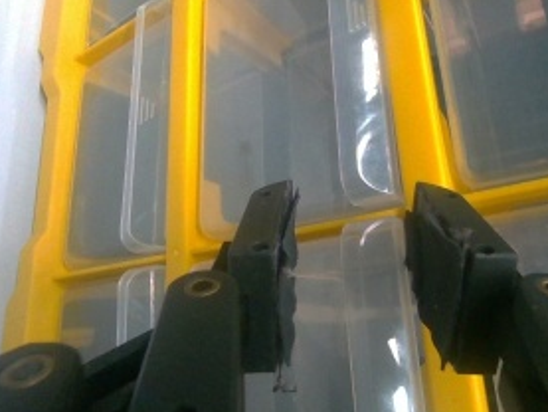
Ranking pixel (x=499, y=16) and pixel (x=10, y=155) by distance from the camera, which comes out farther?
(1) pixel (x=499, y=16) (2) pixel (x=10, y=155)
2

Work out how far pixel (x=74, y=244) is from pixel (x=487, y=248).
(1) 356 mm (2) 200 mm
2

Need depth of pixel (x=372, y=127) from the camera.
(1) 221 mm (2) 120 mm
2

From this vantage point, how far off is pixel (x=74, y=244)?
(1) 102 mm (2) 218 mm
2

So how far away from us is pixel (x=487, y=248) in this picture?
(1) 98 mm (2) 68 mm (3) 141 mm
2

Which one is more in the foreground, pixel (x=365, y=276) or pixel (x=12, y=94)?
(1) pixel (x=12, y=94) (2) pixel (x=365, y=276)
2

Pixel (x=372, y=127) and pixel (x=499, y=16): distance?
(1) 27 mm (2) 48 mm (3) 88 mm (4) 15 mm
2

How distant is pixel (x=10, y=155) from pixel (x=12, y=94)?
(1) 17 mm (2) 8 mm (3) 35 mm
3

